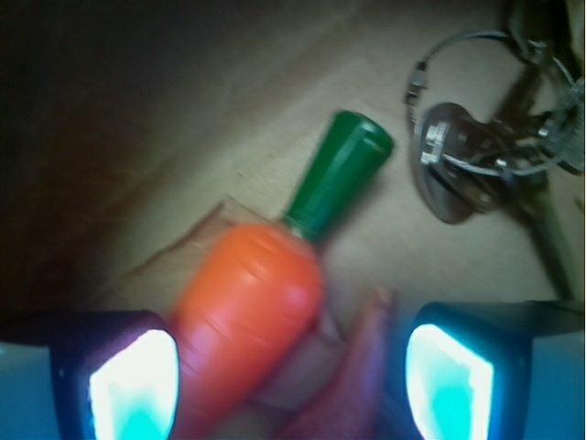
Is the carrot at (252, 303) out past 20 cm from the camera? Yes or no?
No.

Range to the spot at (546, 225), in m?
0.081 m.

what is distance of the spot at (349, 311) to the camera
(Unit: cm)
8.7 cm.

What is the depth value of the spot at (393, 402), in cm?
8.3 cm.

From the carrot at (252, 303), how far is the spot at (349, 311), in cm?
3.1 cm.

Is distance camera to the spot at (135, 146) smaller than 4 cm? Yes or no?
No.

